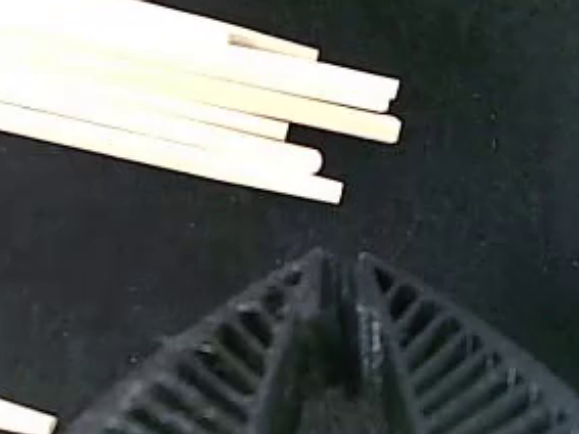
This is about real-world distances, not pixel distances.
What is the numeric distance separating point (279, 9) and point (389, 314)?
0.347ft

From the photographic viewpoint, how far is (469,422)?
0.327ft

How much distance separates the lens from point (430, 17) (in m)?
0.21

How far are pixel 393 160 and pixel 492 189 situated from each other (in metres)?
0.02

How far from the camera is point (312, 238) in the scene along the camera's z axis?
19.2 centimetres

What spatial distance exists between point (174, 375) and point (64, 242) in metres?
0.09

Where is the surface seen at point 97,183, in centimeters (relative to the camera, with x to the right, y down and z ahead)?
(-3.9, -0.7, 19.8)

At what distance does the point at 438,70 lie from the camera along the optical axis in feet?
0.67

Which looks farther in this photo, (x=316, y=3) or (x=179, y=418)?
(x=316, y=3)

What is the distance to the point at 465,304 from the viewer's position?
18.7cm

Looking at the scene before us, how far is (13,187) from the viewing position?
0.20 metres

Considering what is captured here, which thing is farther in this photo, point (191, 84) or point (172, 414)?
point (191, 84)

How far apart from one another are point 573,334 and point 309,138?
68 millimetres

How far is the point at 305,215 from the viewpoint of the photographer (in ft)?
0.64

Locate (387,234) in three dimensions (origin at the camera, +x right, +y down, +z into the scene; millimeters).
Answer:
(20, 4, 192)

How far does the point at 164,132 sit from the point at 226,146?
0.043ft

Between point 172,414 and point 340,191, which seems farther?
point 340,191

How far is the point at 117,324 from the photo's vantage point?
0.620ft

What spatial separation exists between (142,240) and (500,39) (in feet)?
0.29

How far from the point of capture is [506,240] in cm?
19.1

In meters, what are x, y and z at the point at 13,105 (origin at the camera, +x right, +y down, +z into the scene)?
(-0.057, -0.023, 0.201)
